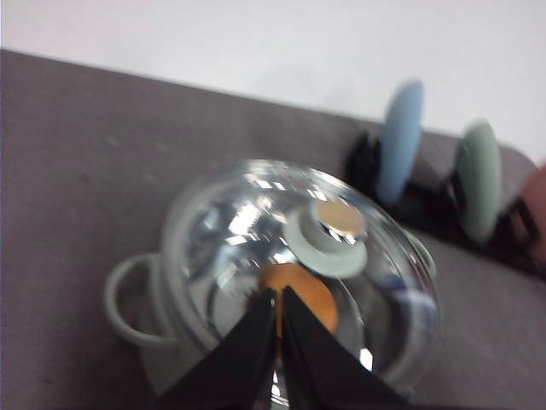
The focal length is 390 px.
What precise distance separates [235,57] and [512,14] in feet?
1.977

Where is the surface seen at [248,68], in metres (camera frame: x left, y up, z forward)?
(0.069, 0.264, 0.756)

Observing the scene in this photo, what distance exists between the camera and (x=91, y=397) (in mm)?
328

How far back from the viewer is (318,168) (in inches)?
27.38

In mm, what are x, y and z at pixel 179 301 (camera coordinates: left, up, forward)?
(70, -65, 259)

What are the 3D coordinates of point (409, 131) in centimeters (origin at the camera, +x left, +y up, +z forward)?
(-16.7, 9.8, 52.0)

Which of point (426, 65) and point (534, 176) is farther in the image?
point (426, 65)

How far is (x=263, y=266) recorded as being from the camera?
436 millimetres

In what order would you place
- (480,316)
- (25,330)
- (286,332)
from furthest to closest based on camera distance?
(480,316) > (25,330) > (286,332)

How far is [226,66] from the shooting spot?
741mm

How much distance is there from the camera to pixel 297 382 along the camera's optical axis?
8.8 centimetres

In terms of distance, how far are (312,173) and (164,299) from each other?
20.3 cm

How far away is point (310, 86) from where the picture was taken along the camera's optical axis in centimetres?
82.3

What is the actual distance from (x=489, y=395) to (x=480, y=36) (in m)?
0.728

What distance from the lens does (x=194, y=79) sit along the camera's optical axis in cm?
74.3

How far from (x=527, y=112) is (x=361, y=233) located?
3.372 ft

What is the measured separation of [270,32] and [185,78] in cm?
17.9

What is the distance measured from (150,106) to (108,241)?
0.985ft

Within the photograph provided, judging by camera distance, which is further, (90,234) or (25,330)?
(90,234)

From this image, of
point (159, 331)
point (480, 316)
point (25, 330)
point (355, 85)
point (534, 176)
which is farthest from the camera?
point (355, 85)

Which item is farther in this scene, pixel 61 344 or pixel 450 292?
pixel 450 292

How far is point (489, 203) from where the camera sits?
58.8 cm

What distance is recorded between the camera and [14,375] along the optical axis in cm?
32.0
